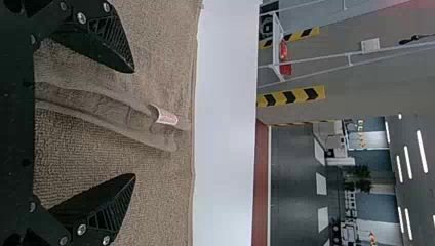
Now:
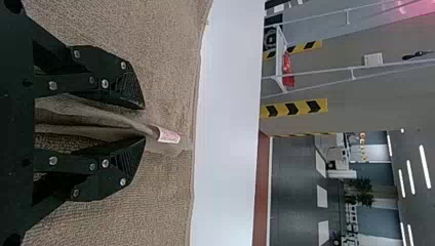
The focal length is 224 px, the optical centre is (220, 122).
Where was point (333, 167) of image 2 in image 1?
[332, 155]
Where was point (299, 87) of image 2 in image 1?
[295, 75]
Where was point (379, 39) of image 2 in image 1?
[375, 24]
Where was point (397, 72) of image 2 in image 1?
[394, 57]
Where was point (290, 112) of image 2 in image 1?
[288, 100]
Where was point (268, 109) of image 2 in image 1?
[266, 98]
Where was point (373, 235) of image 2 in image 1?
[372, 220]
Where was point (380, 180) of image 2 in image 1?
[378, 167]
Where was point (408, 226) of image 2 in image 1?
[406, 209]
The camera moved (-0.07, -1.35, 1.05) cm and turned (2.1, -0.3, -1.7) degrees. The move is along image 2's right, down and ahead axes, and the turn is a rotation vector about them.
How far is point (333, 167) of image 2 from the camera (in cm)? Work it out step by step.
In image 1: (332, 155)
Lens distortion: small
Without the rotation = (332, 155) rotated by (-2.1, 0.3, 1.7) degrees = (333, 167)
Parallax in x = 333 - 333 = 0 px, too small to triangulate
Depth by eye ≈ 805.3 cm
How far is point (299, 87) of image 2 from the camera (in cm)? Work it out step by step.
In image 1: (295, 75)
Lens distortion: small
Without the rotation = (295, 75) rotated by (-2.1, 0.3, 1.7) degrees = (297, 86)
Parallax in x = 297 - 299 = -2 px, too small to triangulate
Depth by eye ≈ 203.7 cm
